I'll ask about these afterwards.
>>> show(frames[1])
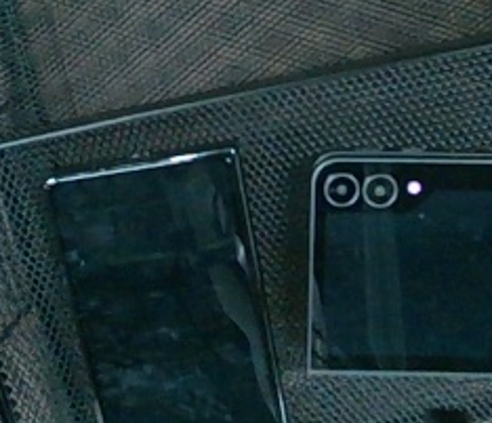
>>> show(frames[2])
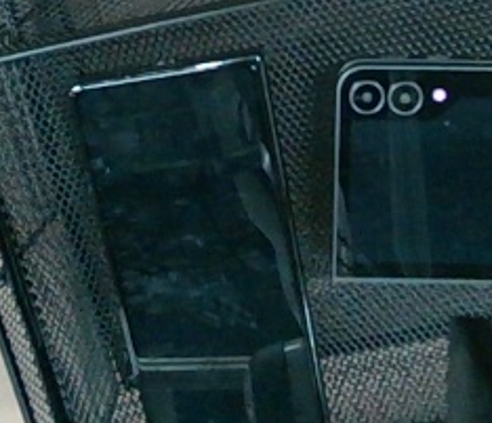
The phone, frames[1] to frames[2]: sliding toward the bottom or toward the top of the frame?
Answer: toward the top
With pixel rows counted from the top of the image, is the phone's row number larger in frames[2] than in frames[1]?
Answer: no
